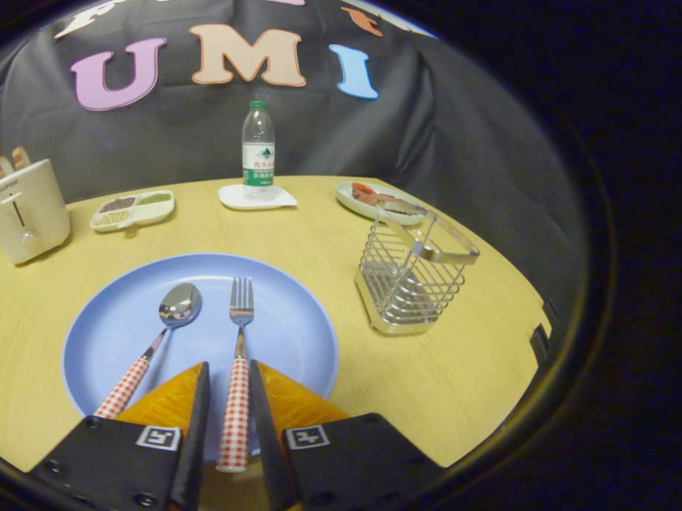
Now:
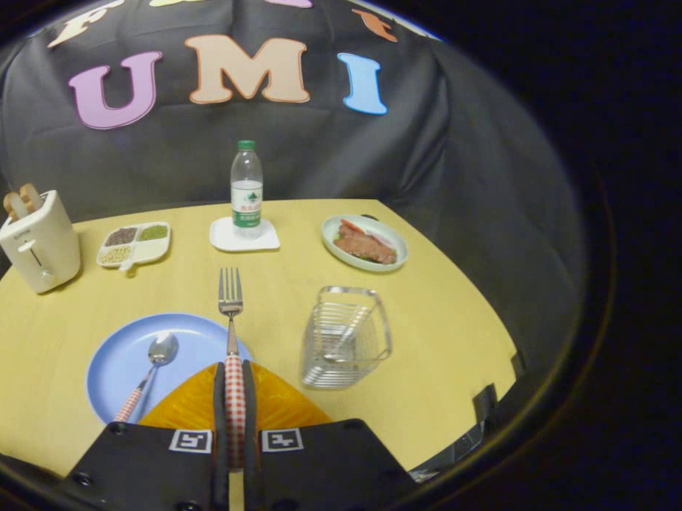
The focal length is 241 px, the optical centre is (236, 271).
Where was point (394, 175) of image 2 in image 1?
[390, 155]
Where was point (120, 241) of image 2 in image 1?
[116, 208]
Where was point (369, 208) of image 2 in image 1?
[373, 181]
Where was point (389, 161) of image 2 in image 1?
[384, 141]
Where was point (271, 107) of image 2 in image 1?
[269, 90]
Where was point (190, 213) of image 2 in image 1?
[193, 186]
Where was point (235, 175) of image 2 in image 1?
[246, 134]
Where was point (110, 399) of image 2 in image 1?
[95, 375]
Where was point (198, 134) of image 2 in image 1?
[198, 113]
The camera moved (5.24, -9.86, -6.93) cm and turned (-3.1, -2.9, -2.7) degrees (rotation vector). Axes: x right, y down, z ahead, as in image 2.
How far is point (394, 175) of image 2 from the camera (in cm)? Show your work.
Same point in image 1: (390, 155)
Lens distortion: too large to triangulate
Depth ≈ 66.9 cm
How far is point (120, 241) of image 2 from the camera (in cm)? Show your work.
Same point in image 1: (116, 208)
Lens distortion: too large to triangulate
Depth ≈ 49.0 cm
